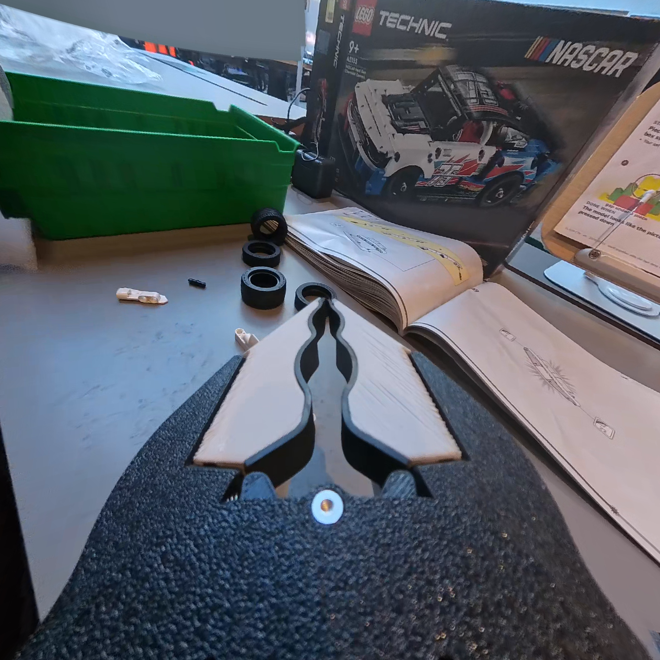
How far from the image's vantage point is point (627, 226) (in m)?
0.351

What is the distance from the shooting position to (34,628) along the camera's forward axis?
113 millimetres

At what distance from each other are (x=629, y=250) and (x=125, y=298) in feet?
1.871

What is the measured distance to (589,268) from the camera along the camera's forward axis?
1.208ft

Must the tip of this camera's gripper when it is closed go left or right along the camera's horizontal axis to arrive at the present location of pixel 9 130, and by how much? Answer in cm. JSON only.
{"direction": "left", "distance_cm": 24.3}

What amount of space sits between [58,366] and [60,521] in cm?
10.3

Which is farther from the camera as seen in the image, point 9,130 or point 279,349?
point 9,130

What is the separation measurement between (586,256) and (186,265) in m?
0.493

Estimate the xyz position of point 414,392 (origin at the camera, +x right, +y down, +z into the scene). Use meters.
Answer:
(0.025, 0.018, 0.082)

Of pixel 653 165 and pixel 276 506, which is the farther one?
pixel 653 165

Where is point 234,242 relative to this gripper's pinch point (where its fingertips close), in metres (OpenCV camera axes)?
(-0.120, -0.096, 0.196)

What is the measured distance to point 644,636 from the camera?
147 mm

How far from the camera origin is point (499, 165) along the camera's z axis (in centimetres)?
35.0

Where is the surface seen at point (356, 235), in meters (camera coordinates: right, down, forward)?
(0.035, -0.123, 0.363)

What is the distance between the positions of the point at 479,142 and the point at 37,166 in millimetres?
467

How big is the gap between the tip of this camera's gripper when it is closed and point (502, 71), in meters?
0.379

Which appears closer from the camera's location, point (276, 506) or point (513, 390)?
point (276, 506)

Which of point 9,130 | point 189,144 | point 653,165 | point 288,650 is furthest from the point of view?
point 653,165

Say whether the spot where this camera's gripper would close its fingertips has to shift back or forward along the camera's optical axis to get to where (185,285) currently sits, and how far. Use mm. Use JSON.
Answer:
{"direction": "forward", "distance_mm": 120}

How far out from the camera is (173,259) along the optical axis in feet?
0.978

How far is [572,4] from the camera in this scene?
3883 mm

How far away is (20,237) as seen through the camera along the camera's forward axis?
10.79 inches

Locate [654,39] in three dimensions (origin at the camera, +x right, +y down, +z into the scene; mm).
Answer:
(276, -247, 235)

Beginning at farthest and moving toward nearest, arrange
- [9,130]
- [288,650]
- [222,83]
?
1. [222,83]
2. [9,130]
3. [288,650]

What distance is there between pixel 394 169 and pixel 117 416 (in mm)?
488

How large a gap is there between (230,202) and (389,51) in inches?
12.61

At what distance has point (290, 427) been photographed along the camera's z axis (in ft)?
0.232
